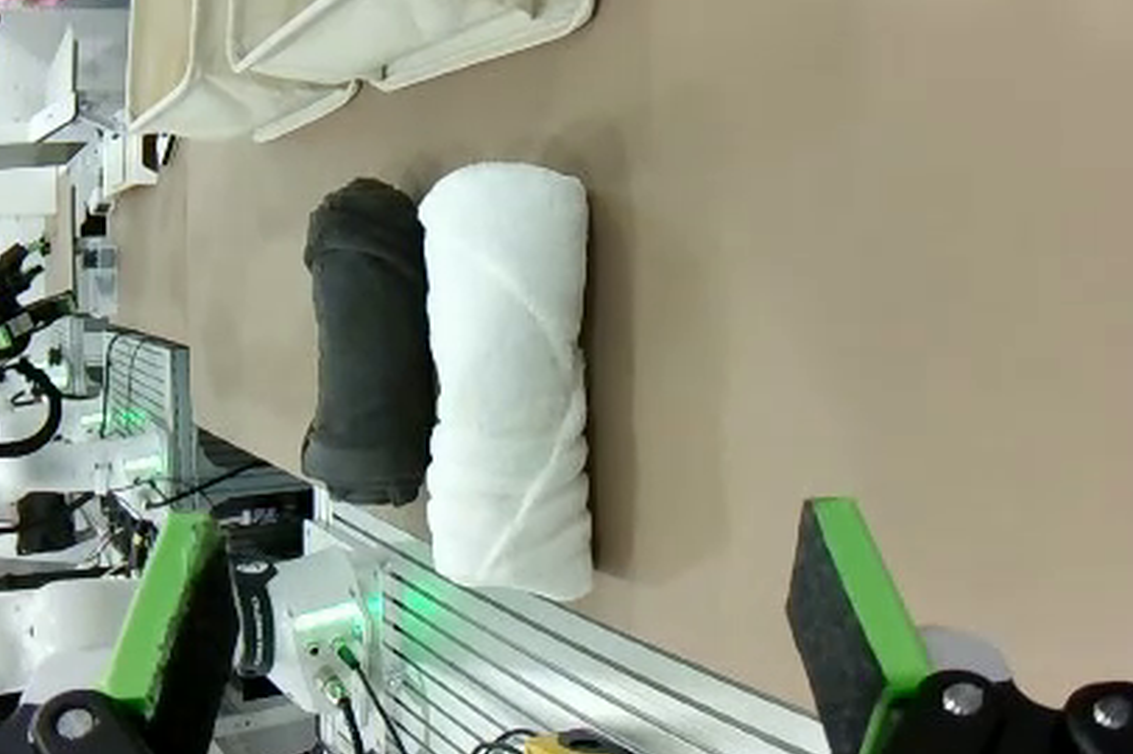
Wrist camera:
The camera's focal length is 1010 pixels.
the white towel at x=503, y=222 measured width = 69 millimeters
the white towel at x=503, y=222 measured length = 205 millimeters
depth to the white towel at x=503, y=222 = 484 millimeters
